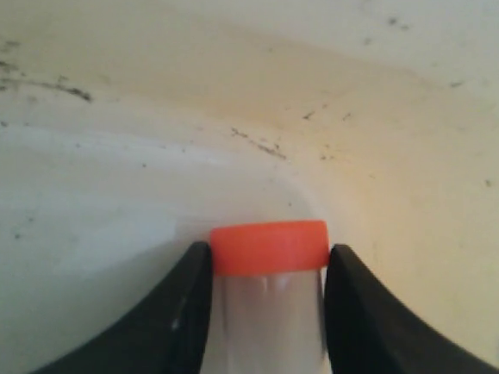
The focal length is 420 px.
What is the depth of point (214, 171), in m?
0.13
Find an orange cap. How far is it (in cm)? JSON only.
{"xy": [285, 246], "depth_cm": 11.8}
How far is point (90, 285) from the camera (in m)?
0.11
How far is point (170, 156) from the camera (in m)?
0.12
